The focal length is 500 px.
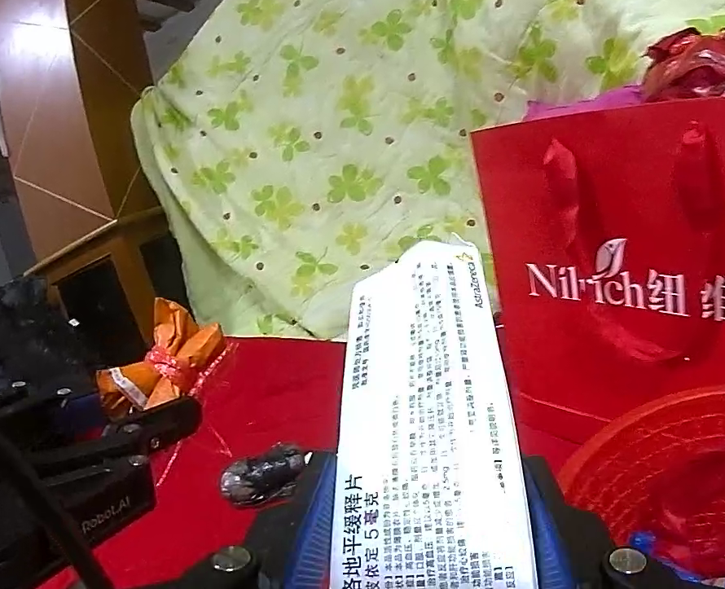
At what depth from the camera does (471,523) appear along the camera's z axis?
0.095 meters

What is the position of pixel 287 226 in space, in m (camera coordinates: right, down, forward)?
(-0.183, -0.165, 1.198)

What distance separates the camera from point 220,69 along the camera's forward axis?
1.209 m

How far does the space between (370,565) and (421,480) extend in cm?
2.2

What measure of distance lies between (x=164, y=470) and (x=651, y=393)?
0.709 meters

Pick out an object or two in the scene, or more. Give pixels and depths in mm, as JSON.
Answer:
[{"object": "flat white medicine box", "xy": [433, 450], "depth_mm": 109}, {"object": "green patterned quilt", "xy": [375, 83], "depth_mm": 1109}, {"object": "crumpled grey scrap", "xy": [262, 474], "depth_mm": 573}, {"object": "red paper bag", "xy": [660, 246], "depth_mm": 333}]

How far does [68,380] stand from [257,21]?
0.971 metres

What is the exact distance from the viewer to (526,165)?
42.0 cm

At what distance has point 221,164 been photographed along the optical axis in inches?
48.42

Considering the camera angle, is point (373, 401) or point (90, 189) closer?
point (373, 401)

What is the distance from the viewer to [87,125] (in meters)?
1.108

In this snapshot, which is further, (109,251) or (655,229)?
(109,251)

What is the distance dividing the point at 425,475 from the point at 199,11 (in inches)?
179.96

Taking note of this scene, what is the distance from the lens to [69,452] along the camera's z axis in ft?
0.486

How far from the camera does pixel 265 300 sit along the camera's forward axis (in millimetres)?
1242

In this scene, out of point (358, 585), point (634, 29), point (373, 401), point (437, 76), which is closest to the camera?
point (358, 585)

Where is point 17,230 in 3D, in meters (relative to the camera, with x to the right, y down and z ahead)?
(-3.067, -0.610, 3.644)

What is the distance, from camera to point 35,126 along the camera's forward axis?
1143 mm
